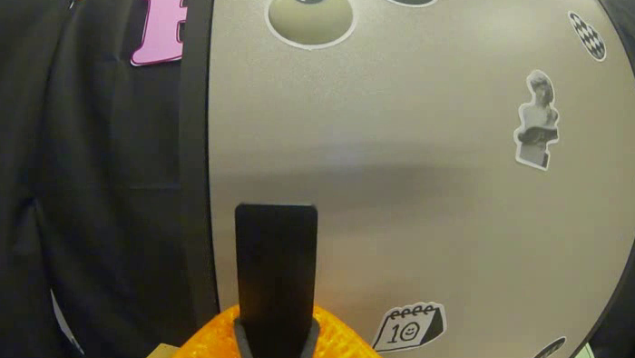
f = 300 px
**Has pixel x=385, y=184 got more than 0.06 m of space between it and the camera?**
yes

**In this picture, how far from the camera is pixel x=430, y=217? Use m. Number only.**
0.144

**The dark upright handle at x=275, y=275 is how far from the camera? Use m. Number only.**
0.105

**Which lies at the greater depth: pixel x=74, y=221 or pixel x=497, y=54?**
pixel x=74, y=221

**I want to know how far pixel x=395, y=75 is from the camera. Use m. Number only.**
0.138

**Estimate the distance between the camera and pixel x=258, y=124. Use m. Number only.**
0.135

**quick q: pixel x=210, y=36 under 0.06 m from the cam?**
no

